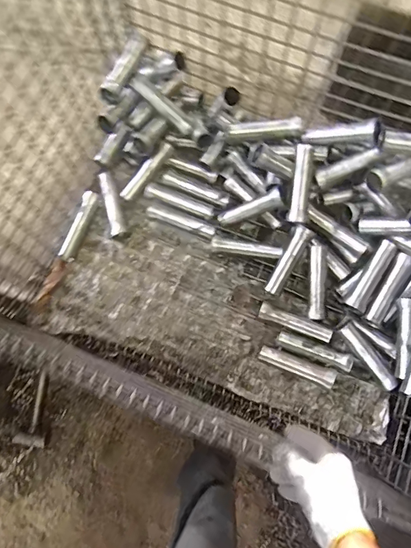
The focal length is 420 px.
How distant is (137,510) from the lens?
109.3cm

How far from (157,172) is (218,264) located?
0.974 feet

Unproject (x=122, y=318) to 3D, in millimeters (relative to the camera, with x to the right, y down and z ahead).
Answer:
(-213, 116, 1078)

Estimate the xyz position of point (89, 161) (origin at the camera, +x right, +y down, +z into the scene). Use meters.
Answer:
(-0.293, -0.285, 1.056)

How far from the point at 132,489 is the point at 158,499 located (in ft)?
0.234

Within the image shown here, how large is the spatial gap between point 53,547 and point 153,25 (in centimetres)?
131.4

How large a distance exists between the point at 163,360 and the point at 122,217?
15.50 inches

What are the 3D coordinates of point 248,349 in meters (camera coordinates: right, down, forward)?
(0.108, 0.191, 1.057)

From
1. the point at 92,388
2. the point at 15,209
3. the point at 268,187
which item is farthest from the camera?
the point at 268,187

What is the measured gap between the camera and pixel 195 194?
1117 mm

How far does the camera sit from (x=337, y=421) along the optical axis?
100.4 centimetres

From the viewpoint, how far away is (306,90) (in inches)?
37.78

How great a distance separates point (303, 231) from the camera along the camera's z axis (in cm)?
104.0

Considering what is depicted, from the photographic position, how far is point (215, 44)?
946 mm

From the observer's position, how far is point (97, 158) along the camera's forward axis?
3.561 ft

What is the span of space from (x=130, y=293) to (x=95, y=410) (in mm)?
342

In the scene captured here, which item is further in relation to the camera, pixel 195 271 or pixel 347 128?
pixel 195 271

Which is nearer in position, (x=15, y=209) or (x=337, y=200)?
(x=15, y=209)

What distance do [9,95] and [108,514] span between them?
100.7cm

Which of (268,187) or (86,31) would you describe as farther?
(268,187)

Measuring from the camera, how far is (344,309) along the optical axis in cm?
106.6

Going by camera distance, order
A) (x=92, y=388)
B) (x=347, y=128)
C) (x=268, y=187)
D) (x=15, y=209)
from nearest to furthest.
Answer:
(x=92, y=388) < (x=15, y=209) < (x=347, y=128) < (x=268, y=187)

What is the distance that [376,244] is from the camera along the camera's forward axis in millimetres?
1021
